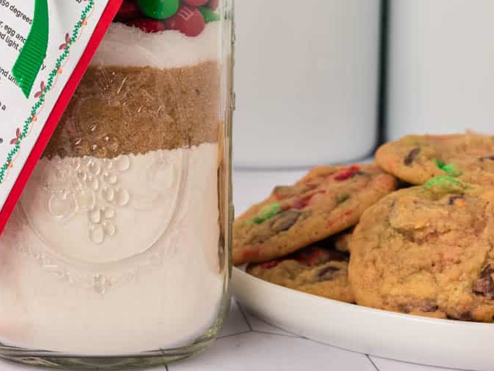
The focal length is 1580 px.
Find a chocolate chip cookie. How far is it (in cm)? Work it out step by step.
Position in the image: (308, 211)
Edges: (232, 250), (388, 174)
Span in pixels = sqrt((388 - 232)**2 + (250 - 174)**2) = 174 px
True span ~ 7.1 cm
Depth = focal length * true span / span in pixels = 1580 * 7.1 / 174 = 64.5 cm
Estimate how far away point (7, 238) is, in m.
0.57
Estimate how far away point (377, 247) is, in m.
0.59
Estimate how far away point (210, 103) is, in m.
0.58
